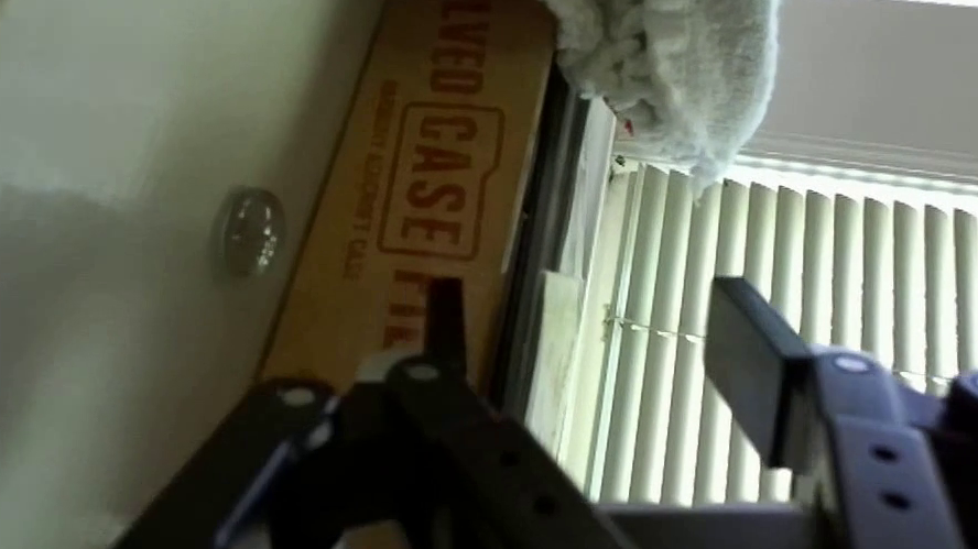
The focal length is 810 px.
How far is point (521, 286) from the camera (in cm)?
24.4
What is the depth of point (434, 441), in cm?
10.1
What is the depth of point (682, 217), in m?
0.574
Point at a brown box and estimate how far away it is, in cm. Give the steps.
Position in the image: (420, 201)
Endpoints: (334, 164), (520, 202)
Size in the image = sqrt((520 - 334)**2 + (202 - 164)**2) = 190 px
Actual size ~ 5.1 cm
Distance from the camera = focal length * actual size / size in the image = 810 * 5.1 / 190 = 21.7 cm
